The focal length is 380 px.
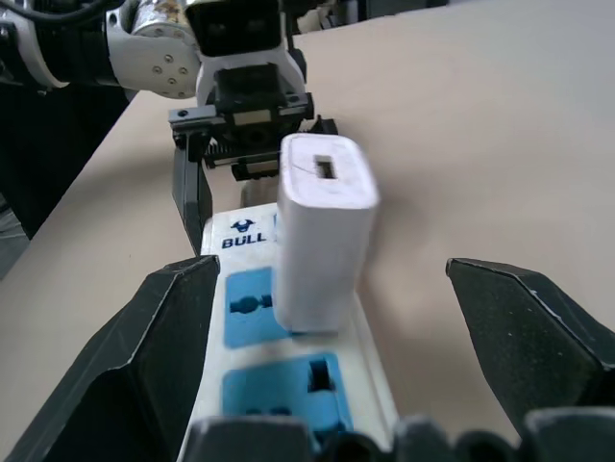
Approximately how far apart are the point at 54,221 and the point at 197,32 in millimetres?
177

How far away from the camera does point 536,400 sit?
0.069 metres

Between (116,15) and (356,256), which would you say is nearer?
(356,256)

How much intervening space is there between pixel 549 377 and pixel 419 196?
0.552 feet

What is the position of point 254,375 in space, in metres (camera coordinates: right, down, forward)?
(-0.014, 0.042, 0.111)

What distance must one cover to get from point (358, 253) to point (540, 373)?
44 millimetres

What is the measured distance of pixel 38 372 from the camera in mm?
162

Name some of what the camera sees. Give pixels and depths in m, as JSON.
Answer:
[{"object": "power strip", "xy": [289, 361], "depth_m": 0.113}, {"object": "white charger", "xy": [326, 232], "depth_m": 0.088}]

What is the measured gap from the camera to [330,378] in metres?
0.109

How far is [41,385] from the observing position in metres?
0.157

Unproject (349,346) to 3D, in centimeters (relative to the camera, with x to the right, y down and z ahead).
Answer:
(1.4, 3.5, 11.6)

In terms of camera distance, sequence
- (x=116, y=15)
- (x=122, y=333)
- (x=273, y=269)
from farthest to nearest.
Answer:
1. (x=116, y=15)
2. (x=273, y=269)
3. (x=122, y=333)

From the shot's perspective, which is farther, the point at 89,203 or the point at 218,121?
the point at 89,203

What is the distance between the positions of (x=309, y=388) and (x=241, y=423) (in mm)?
63

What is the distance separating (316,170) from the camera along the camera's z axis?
9.7cm

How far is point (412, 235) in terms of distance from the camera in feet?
0.656

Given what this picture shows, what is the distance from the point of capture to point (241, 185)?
261 mm

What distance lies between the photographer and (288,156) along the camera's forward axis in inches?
4.02
